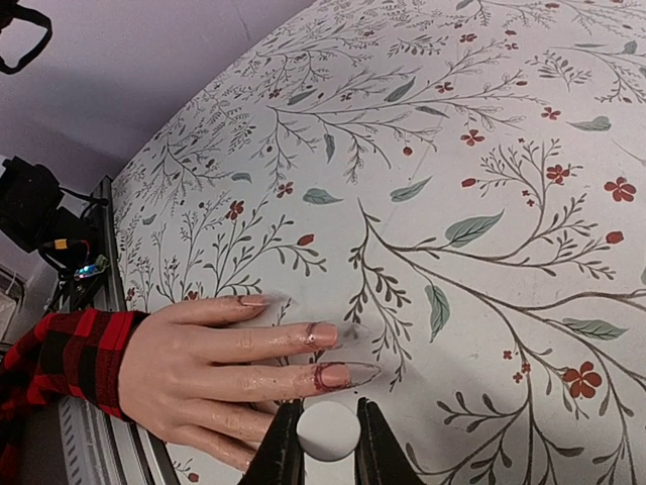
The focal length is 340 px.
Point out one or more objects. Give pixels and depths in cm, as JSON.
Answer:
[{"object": "white cap", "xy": [328, 429], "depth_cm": 7.4}, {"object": "nails", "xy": [333, 376], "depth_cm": 12.7}]

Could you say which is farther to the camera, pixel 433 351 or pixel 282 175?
pixel 282 175

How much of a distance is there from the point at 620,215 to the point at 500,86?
0.412 feet

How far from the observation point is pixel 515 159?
0.166 meters

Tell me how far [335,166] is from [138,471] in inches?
9.76

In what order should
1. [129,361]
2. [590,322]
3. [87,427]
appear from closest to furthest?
[590,322] → [129,361] → [87,427]

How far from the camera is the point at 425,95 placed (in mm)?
231

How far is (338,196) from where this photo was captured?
0.215m

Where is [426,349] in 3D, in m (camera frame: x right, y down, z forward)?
(0.044, 0.047, 0.139)

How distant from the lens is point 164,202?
0.337 meters

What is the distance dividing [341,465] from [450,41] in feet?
1.051

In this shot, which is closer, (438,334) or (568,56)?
(438,334)

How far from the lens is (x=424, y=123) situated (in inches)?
8.44

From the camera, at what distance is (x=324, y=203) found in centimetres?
21.7

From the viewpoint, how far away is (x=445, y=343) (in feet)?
0.447

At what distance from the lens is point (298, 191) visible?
9.31 inches

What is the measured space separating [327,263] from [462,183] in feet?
0.285

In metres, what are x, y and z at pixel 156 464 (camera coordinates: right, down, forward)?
(-0.103, 0.138, 0.164)
